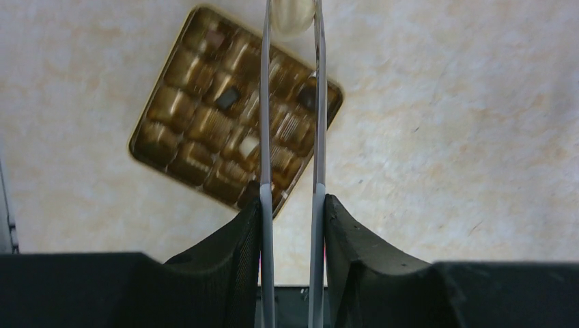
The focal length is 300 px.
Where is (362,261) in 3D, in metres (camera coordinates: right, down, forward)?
(0.017, 0.024, 0.072)

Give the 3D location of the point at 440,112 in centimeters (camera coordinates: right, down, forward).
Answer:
(18.8, -6.7, 37.8)

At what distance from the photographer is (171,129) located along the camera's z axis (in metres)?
0.324

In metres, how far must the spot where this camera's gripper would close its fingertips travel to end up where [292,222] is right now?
0.258

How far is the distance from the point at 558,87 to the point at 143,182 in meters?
0.552

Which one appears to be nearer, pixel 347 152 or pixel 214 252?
pixel 214 252

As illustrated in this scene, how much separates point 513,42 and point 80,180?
572mm

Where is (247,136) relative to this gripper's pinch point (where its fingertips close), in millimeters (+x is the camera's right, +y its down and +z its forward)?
(-54, -51, 192)

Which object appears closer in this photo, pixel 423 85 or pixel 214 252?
pixel 214 252

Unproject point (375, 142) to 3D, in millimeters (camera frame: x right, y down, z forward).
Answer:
(106, -28, 382)

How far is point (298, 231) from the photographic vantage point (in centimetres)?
40.3

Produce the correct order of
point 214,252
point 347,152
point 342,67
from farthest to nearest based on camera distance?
point 347,152
point 342,67
point 214,252

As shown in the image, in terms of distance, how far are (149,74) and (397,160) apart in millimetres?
328

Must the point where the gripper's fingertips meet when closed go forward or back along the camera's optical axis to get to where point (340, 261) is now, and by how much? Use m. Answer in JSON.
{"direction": "back", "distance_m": 0.055}

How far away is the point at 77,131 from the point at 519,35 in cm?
56.1

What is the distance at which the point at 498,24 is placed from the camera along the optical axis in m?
0.358

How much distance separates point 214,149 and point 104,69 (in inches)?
6.33

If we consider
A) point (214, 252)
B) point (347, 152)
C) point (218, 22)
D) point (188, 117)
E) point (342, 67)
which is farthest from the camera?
point (347, 152)

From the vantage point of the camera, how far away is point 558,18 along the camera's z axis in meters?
0.361

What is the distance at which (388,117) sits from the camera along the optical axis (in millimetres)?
376

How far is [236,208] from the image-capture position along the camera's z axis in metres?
0.336

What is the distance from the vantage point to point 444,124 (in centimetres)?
38.2

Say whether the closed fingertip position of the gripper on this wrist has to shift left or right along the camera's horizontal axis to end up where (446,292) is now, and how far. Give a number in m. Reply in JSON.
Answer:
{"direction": "right", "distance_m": 0.020}

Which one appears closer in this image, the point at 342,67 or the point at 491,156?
the point at 342,67

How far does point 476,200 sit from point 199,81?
0.393 m

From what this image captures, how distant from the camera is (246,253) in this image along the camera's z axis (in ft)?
0.300

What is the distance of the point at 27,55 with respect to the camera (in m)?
0.337
